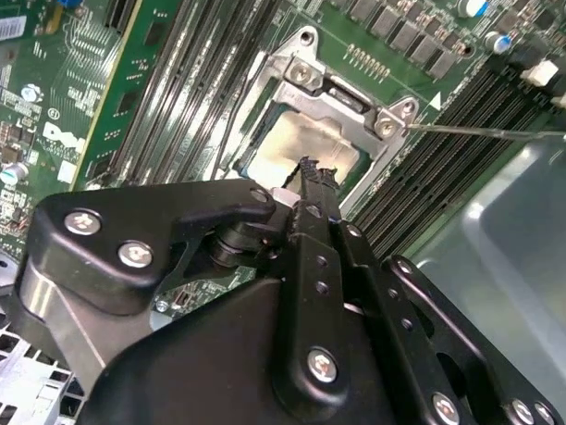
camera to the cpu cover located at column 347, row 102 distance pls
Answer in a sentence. The cpu cover located at column 347, row 102 is at a depth of 16.1 centimeters.
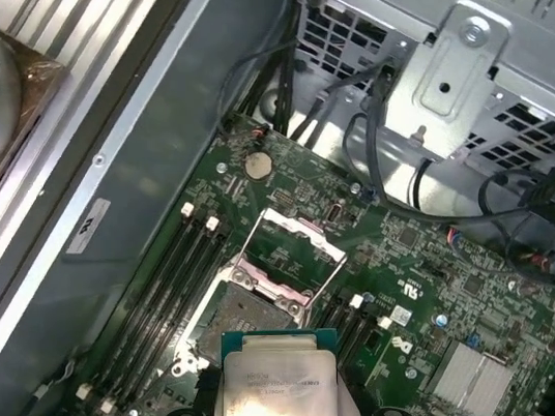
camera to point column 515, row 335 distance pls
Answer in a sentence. Point column 515, row 335 is at a depth of 30.0 centimeters.
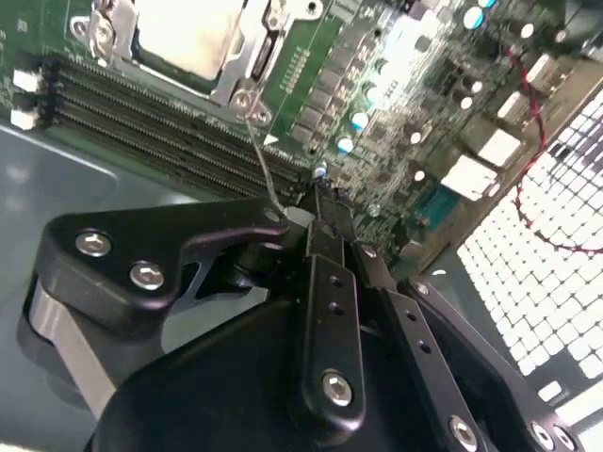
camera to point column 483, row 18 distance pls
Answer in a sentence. Point column 483, row 18 is at a depth of 16.5 centimeters.
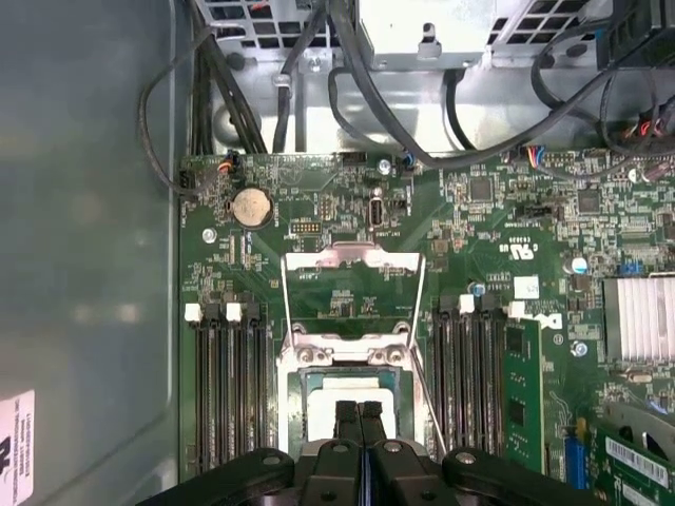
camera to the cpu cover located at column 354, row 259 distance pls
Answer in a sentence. The cpu cover located at column 354, row 259 is at a depth of 22.1 centimeters.
